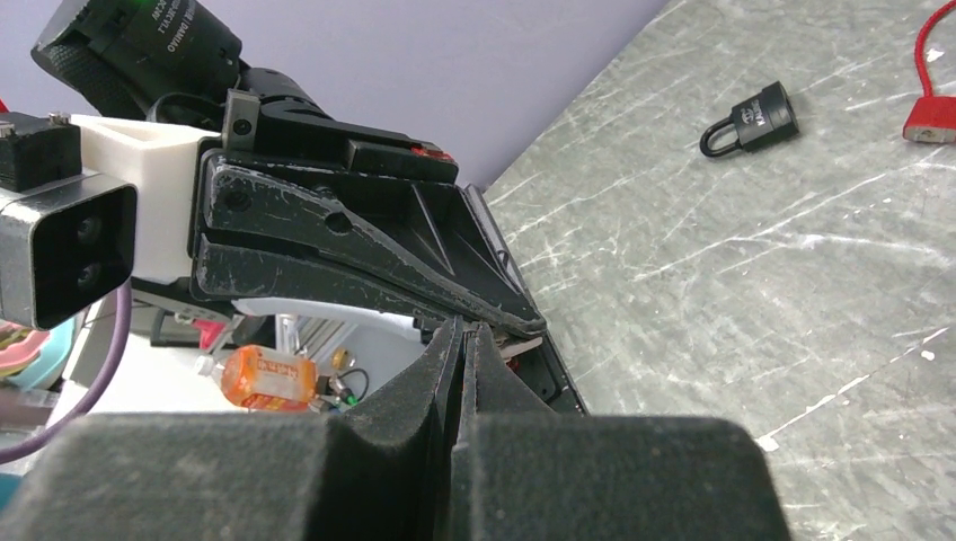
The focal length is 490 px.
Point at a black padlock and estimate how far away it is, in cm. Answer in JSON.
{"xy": [761, 118], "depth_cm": 46.8}
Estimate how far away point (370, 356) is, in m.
0.828
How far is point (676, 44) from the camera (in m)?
0.613
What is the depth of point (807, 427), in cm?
37.4
